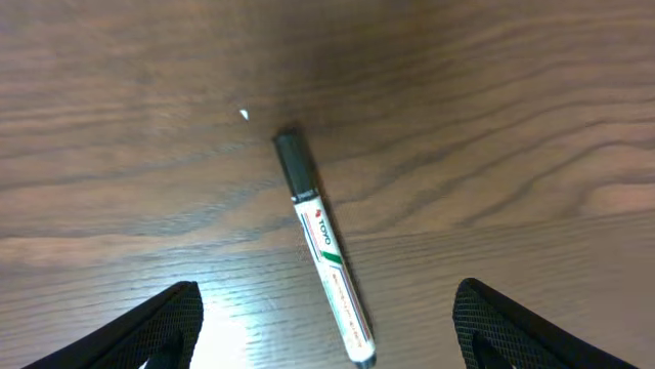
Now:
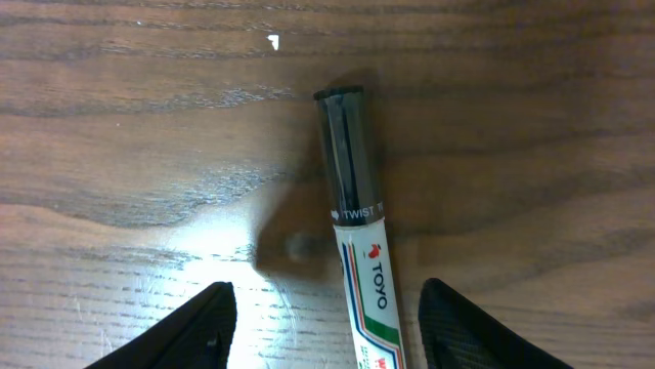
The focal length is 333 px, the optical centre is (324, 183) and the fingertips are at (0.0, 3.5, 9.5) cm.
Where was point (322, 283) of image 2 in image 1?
[294, 244]
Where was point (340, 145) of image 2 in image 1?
[289, 162]
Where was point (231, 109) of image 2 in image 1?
[226, 154]
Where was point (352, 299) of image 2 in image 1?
[311, 243]
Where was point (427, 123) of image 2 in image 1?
[332, 143]
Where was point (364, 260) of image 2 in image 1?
[313, 220]
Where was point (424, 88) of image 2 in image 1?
[327, 126]
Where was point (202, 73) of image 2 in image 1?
[205, 137]
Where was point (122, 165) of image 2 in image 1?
[164, 198]
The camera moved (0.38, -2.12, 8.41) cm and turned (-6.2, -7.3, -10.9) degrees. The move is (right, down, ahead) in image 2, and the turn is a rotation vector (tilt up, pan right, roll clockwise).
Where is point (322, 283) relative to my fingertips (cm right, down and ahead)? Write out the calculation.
Match in image 1: (294, 244)
Lens distortion: small
Corrected for the turn = (294, 244) rotated by (6.2, 7.3, 10.9) degrees = (329, 205)
Disparity in y = 205 - 283 = -78 px
Pixels from centre = 205 - 183 = 22 px
Depth = (focal length * move down - pixels from centre * move ahead) / disparity = (333 * (-2.12) - 22 * 8.41) / (-78) = (-705.96 - 185.02) / (-78) = -890.98 / (-78) = 11.4 cm
Right of the camera = (x - centre x) * depth / focal length = (322 - 324) * 11.4 / 333 = -0.1 cm
Down from the camera = (y - centre y) * depth / focal length = (283 - 183) * 11.4 / 333 = 3.4 cm
From the fingertips = (right, down, depth) - fingertips = (-0.1, 3.4, 11.4) - (0.0, 3.5, 9.5) = (-0.1, -0.1, 1.9) cm
Between the fingers? no
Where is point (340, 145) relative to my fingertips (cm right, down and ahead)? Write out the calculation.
Match in image 1: (289, 162)
Lens distortion: small, but the shift is too small to rely on once the turn is undone
Depth ~ 9.4 cm
Right of the camera = (x - centre x) * depth / focal length = (340 - 324) * 9.4 / 333 = 0.5 cm
Down from the camera = (y - centre y) * depth / focal length = (145 - 183) * 9.4 / 333 = -1.1 cm
From the fingertips = (right, down, depth) - fingertips = (0.5, -1.1, 9.4) - (0.0, 3.5, 9.5) = (0.5, -4.6, -0.1) cm
Between the fingers? no
